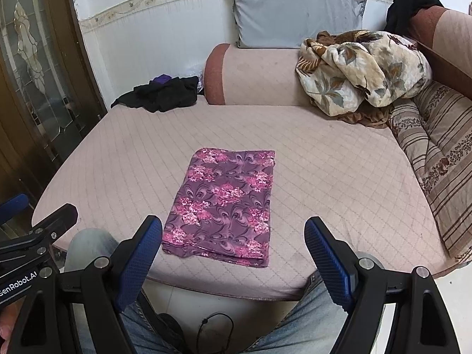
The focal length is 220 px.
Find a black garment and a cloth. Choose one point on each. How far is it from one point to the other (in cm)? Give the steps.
Black garment: pixel (153, 96), depth ≈ 93.9 cm
Cloth: pixel (220, 212), depth ≈ 46.3 cm
Difference across the image ≈ 53.5 cm
Depth difference = 93.9 − 46.3 = 47.6 cm
Straight-line distance = √(difference across the image² + depth difference²) = √(53.5² + 47.6²) = 71.6 cm
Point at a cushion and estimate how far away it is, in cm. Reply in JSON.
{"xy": [277, 12], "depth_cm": 81.9}
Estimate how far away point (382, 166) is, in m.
0.557
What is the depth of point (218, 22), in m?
0.998
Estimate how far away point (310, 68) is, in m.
0.789
